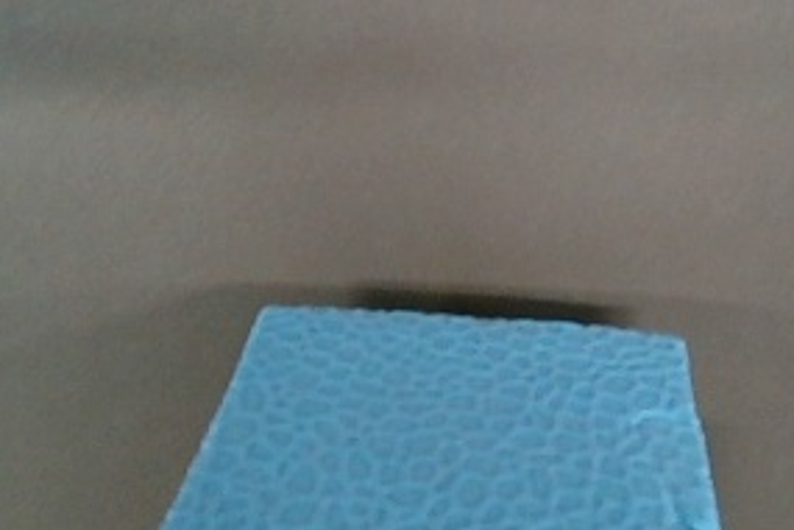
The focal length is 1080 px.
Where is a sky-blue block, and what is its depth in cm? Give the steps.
Pixel: (469, 500)
Opposite edges: (170, 508), (713, 502)
Size in the image = √((713 − 170)² + (508 − 502)²) = 543 px
True size ≈ 5.8 cm
Depth = focal length × true size ÷ size in the image = 1080 × 5.8 ÷ 543 = 11.5 cm
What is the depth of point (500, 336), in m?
0.144
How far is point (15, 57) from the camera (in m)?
0.145
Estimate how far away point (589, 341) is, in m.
0.144
